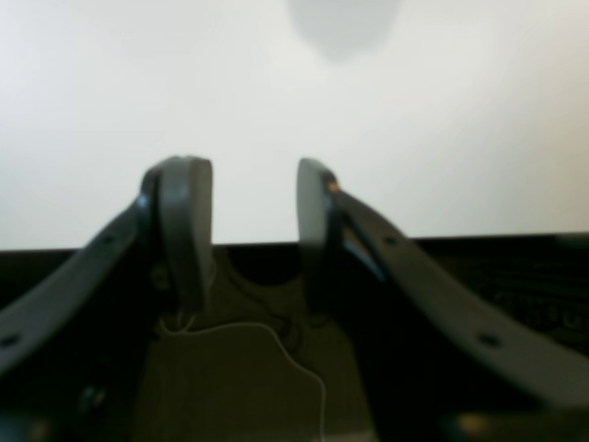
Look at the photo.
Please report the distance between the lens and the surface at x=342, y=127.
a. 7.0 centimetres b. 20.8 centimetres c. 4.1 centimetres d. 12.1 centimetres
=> b. 20.8 centimetres
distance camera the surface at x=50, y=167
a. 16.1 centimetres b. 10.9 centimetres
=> a. 16.1 centimetres
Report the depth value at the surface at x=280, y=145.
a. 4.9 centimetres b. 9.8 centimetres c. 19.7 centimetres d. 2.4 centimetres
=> c. 19.7 centimetres
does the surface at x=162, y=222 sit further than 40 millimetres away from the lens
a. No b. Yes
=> b. Yes
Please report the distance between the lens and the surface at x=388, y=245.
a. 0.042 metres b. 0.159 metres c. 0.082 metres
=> c. 0.082 metres
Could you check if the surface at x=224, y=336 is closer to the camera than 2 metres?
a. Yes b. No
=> a. Yes
